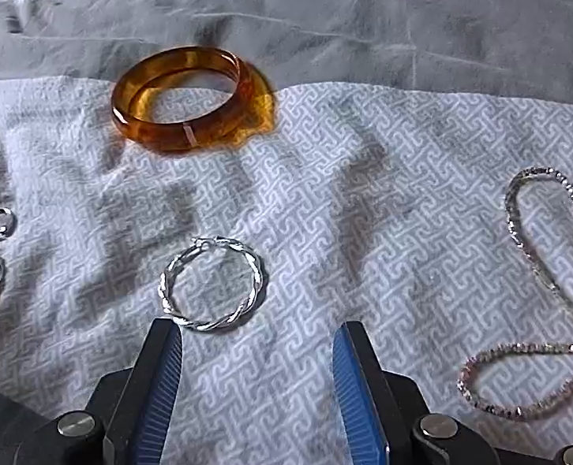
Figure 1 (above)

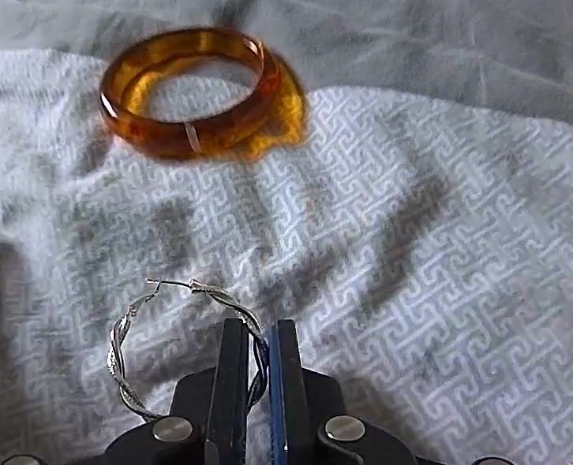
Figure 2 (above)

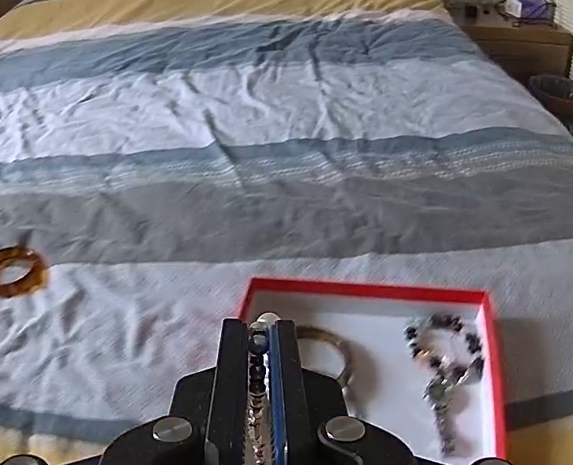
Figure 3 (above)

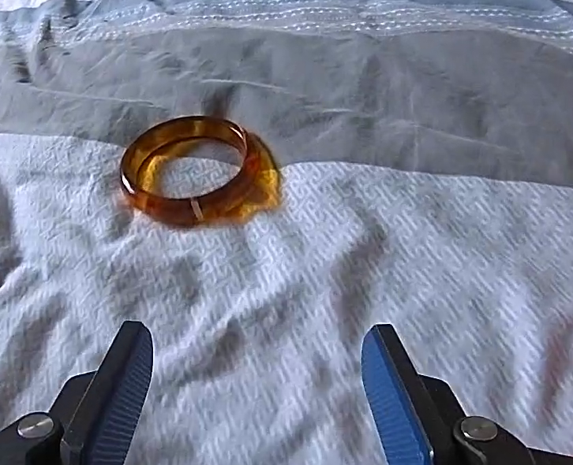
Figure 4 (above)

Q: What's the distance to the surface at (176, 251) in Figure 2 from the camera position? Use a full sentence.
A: The surface at (176, 251) in Figure 2 sits 15.1 cm from the camera.
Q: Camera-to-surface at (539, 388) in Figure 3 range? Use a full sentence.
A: The camera is separated from the surface at (539, 388) in Figure 3 by 34.7 cm.
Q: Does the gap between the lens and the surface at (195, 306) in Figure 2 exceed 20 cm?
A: no
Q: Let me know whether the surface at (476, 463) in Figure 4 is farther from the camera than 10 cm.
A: no
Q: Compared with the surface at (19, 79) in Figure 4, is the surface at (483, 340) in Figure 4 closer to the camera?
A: yes
